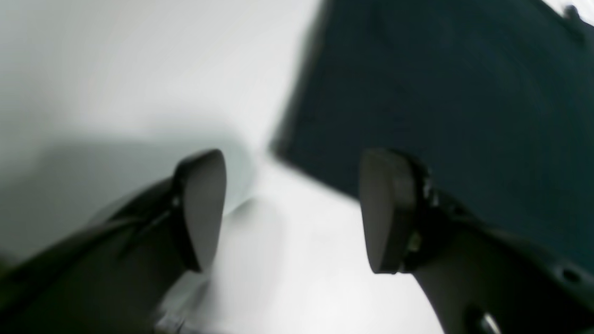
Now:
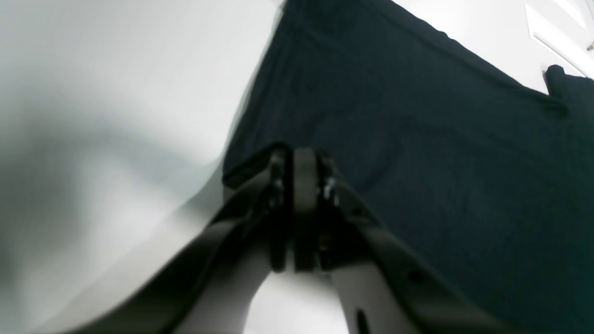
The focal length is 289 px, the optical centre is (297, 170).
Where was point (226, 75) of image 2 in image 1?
out of view
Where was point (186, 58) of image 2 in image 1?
out of view
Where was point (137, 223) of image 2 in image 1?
[224, 26]
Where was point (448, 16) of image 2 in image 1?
out of view
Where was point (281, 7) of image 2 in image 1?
out of view
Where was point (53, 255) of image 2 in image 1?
[130, 29]
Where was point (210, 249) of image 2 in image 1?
on the gripper
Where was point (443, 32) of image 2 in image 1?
out of view
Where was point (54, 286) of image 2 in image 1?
[131, 61]
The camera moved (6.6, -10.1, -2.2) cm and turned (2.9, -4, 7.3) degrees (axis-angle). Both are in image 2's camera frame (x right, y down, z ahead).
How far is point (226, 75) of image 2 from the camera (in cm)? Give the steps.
In image 1: out of view, so can't triangulate
Depth ~ 25.1 cm
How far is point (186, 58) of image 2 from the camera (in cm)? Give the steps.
In image 1: out of view, so can't triangulate
Depth ~ 24.4 cm
